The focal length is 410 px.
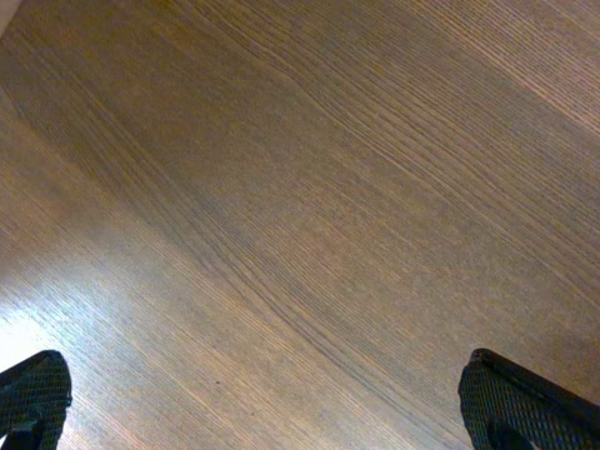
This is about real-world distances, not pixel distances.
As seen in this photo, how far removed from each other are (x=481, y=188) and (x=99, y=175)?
337 millimetres

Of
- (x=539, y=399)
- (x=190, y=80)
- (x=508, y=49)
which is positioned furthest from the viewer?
(x=190, y=80)

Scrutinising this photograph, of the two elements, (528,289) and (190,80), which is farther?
(190,80)

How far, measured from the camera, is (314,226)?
349 millimetres

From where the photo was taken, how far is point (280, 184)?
13.84 inches

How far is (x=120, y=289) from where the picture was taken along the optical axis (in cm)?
37.2

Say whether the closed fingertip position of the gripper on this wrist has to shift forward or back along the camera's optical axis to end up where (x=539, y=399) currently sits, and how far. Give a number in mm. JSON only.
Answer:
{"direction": "back", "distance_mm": 23}

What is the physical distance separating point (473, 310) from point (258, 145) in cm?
22.5

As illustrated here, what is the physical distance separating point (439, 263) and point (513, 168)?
94 mm

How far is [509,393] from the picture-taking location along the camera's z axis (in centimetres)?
7.9

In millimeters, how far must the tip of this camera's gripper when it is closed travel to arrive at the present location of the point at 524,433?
52

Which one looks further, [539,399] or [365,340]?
[365,340]

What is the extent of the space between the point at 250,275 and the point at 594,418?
1.004ft

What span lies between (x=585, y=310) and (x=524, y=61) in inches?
7.86

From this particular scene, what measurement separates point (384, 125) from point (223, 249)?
0.174 m

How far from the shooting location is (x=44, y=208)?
1.241ft

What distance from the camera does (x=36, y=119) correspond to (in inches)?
14.82

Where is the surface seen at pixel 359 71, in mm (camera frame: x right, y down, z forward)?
(49, -127, 342)

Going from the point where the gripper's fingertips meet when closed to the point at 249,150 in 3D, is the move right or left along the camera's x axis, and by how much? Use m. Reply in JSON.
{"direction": "left", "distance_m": 0.038}

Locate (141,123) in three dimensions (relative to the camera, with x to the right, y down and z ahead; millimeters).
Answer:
(-146, -94, 364)

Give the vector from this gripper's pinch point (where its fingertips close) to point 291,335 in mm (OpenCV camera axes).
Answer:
(0, 63, 259)

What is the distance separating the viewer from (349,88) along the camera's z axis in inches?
13.50

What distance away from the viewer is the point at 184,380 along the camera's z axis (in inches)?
14.45

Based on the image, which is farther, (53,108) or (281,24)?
(53,108)

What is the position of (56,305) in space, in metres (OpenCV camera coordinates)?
(-0.238, 0.079, 0.380)

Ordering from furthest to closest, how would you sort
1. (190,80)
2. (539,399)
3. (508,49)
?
1. (190,80)
2. (508,49)
3. (539,399)

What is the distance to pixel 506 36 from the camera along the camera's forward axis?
1.077 ft
